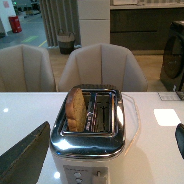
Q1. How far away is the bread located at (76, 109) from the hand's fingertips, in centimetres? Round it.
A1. About 24 centimetres.

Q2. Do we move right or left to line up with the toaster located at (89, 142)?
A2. Left.

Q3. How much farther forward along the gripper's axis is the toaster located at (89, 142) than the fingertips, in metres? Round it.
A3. About 0.12 metres.

